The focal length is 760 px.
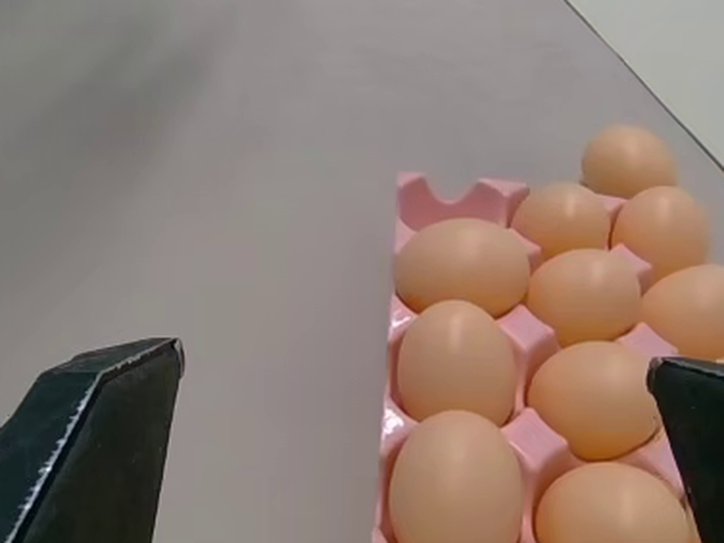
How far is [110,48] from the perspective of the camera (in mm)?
423

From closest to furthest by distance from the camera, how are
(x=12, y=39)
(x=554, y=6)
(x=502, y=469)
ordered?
(x=502, y=469)
(x=12, y=39)
(x=554, y=6)

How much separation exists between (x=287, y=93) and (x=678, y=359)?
0.345 m

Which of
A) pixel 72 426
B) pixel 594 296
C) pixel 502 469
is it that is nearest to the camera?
pixel 72 426

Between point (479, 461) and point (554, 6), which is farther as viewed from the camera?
point (554, 6)

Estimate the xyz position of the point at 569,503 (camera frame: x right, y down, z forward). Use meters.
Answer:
(0.059, 0.066, 0.210)

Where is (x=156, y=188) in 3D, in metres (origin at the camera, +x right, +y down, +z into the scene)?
(-0.092, -0.037, 0.347)

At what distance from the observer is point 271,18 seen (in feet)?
1.530

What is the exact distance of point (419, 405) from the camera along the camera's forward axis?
0.237 m

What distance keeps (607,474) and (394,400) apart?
0.071 m

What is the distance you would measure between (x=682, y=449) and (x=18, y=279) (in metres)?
0.272

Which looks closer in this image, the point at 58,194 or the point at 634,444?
the point at 634,444

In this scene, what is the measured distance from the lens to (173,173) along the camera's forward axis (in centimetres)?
35.6

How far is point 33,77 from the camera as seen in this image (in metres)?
0.398

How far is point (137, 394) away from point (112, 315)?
0.221 meters

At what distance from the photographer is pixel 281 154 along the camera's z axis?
1.225 feet

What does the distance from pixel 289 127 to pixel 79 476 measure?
33.7cm

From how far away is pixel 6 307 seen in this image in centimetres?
28.9

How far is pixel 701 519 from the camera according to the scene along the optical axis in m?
0.089

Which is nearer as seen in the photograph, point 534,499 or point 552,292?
point 534,499

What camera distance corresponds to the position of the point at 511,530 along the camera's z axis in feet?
0.663

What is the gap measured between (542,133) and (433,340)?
0.680 ft

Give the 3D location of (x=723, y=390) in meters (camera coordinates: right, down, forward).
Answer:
(0.040, 0.013, 0.083)
